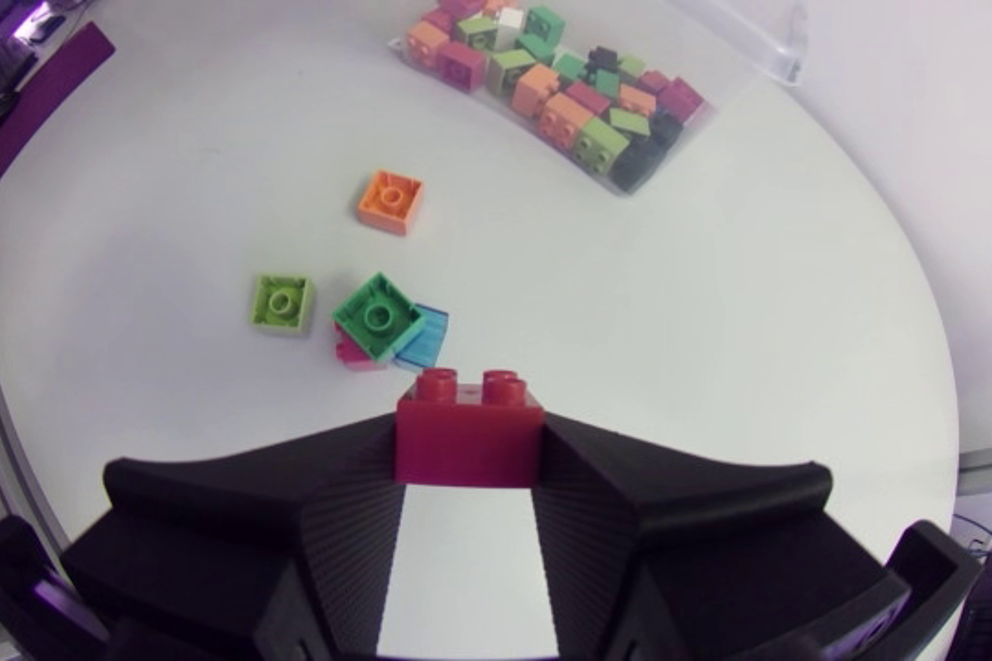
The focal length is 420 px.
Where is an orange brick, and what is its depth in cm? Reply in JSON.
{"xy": [390, 201], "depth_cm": 25.5}
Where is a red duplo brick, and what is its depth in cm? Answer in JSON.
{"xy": [467, 425], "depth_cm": 8.4}
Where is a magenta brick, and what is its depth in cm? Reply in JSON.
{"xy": [460, 61], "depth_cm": 27.4}
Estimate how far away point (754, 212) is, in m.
0.307
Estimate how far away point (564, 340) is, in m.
0.253
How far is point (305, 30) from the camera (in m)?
0.324
